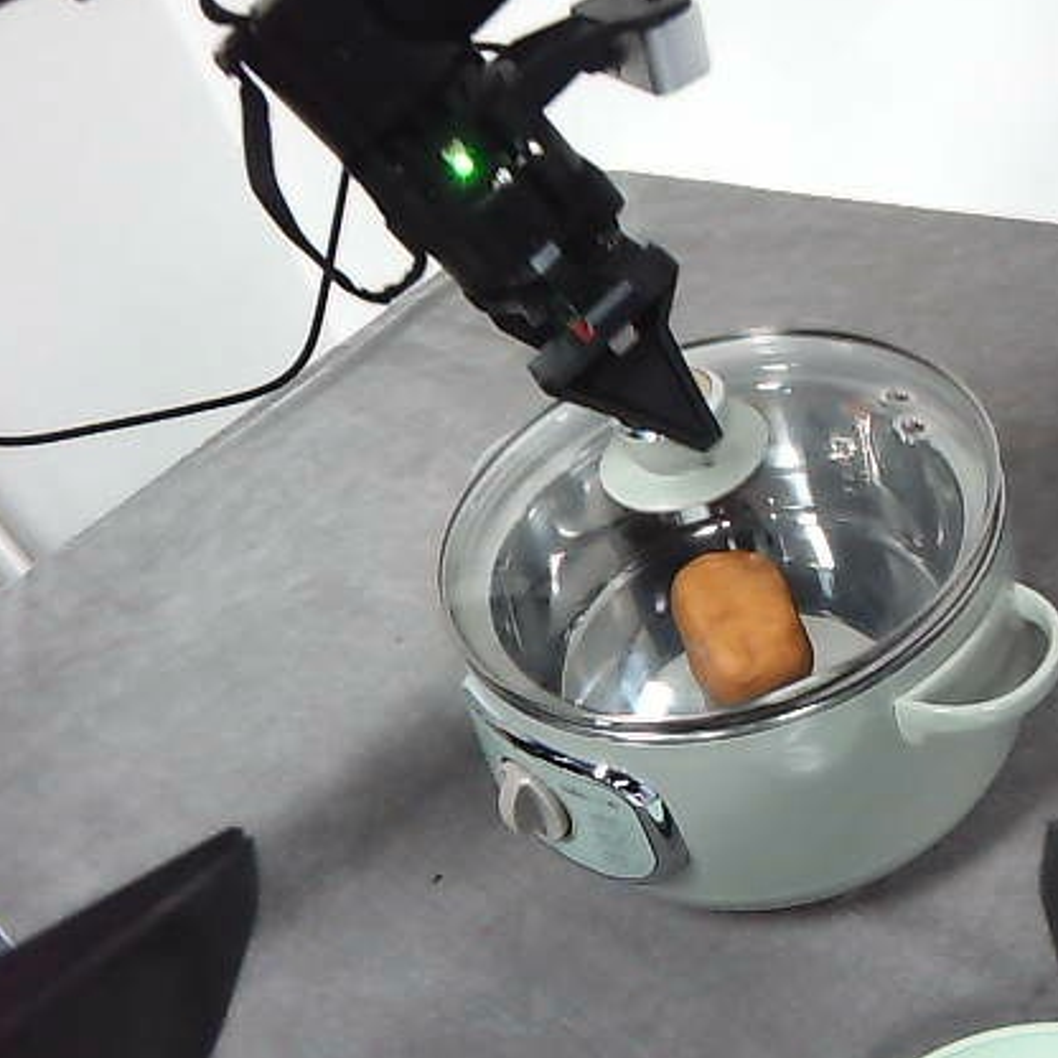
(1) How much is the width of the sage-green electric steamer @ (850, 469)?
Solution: 22.2 cm.
